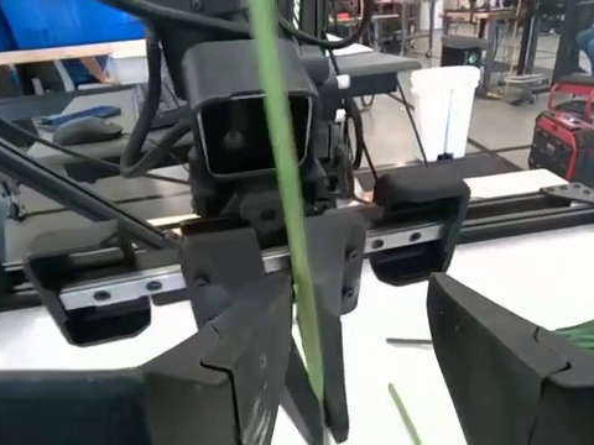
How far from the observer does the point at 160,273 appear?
167 mm

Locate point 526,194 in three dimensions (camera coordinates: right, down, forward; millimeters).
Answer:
(318, -38, 530)

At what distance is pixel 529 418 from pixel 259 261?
11.2 cm

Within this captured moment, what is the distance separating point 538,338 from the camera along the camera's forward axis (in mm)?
67

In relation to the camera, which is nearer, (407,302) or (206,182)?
(206,182)

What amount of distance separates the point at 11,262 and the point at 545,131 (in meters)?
2.706

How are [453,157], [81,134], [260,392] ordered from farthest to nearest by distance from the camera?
[453,157] → [81,134] → [260,392]

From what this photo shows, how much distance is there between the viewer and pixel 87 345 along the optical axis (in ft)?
0.573

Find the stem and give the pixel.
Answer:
(287, 186)

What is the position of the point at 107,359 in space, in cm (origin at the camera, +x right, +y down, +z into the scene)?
(-17.7, 12.8, 38.2)

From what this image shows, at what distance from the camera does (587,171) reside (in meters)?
2.127

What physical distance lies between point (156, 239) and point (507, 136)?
334.2 centimetres

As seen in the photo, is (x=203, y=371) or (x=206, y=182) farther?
(x=206, y=182)

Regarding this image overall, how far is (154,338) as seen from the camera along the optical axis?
401 mm

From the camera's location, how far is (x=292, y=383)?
0.135 metres

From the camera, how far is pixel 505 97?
3934 mm

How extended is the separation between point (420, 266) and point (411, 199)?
2.07 inches

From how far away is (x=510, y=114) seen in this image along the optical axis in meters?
3.626
